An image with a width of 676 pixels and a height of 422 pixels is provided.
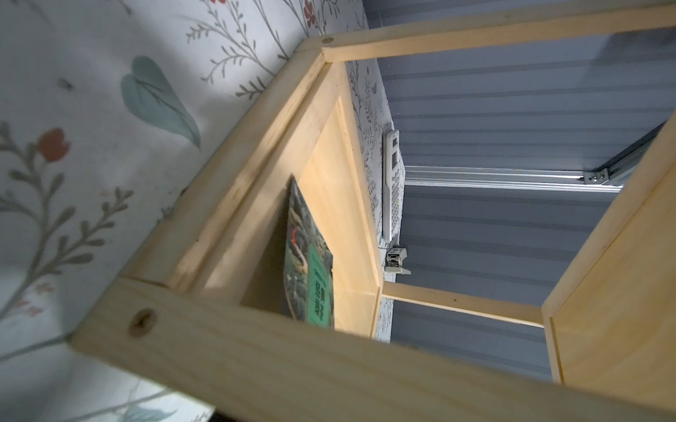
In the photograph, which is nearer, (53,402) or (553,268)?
(53,402)

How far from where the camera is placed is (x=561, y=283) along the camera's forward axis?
281mm

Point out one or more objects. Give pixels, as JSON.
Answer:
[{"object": "sixth tea bag", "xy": [309, 264]}]

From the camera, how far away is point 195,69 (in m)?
0.104

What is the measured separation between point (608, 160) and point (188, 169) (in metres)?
0.781

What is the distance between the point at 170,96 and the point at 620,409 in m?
0.131

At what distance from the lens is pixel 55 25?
2.58 inches

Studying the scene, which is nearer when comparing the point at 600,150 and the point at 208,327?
the point at 208,327

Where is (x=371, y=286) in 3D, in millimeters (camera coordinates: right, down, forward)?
(39, 83, 333)

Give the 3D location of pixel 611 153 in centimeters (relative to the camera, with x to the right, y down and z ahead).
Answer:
(53.9, -10.6, 55.6)

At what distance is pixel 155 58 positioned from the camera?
89 mm

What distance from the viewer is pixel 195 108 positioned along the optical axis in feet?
0.345

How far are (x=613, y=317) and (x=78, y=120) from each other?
310mm

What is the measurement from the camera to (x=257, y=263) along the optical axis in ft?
0.358

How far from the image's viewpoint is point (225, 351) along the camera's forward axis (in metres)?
0.063

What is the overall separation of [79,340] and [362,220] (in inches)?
8.77

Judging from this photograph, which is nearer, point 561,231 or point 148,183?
point 148,183

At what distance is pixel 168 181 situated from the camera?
0.097m
